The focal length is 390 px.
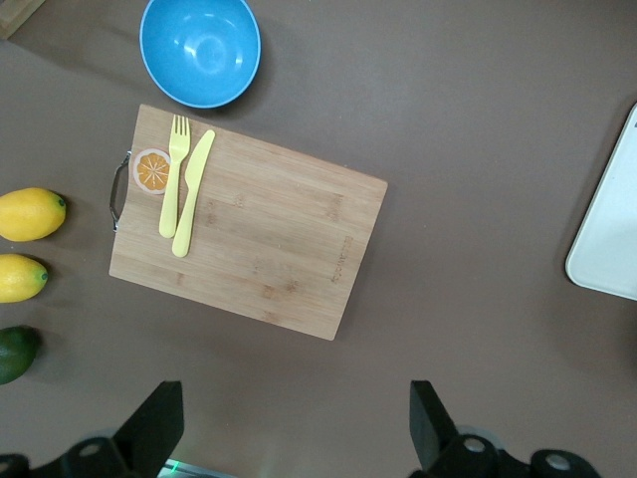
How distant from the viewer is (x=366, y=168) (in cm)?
51.1

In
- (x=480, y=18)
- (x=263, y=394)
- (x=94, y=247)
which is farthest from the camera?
(x=263, y=394)

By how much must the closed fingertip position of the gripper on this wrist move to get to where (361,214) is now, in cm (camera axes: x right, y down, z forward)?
(6.3, -10.0, 34.7)

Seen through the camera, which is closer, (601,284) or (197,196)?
(197,196)

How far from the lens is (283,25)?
471 millimetres

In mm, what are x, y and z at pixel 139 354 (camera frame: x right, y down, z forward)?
(-274, 167, 579)

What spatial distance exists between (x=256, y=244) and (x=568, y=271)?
0.43m

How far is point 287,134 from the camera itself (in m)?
0.50

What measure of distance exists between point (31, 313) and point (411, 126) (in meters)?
0.60

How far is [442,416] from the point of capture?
0.12 m

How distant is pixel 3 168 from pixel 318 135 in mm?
426

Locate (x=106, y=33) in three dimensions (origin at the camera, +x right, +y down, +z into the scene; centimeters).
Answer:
(-26.8, -26.1, 47.5)

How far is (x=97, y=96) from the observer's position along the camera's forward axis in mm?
492

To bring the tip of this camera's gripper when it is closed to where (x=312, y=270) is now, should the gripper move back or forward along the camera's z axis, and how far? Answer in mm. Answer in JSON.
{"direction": "forward", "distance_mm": 366}

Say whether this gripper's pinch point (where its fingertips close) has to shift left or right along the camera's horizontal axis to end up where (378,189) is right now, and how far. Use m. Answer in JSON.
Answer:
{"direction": "right", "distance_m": 0.085}

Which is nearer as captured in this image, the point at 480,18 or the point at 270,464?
the point at 480,18

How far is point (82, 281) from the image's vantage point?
1.811ft

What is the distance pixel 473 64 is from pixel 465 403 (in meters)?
0.49

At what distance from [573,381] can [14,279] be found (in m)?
0.81

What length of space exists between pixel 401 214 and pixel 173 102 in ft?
1.09

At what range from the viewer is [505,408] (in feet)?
1.96

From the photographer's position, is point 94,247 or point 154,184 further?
point 94,247

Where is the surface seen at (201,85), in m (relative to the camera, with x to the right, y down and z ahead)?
(-0.148, -0.195, 0.472)

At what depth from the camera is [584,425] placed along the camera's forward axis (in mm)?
601

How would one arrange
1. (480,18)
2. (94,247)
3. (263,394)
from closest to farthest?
(480,18)
(94,247)
(263,394)

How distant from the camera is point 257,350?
575mm

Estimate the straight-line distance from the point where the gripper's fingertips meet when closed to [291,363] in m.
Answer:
0.43
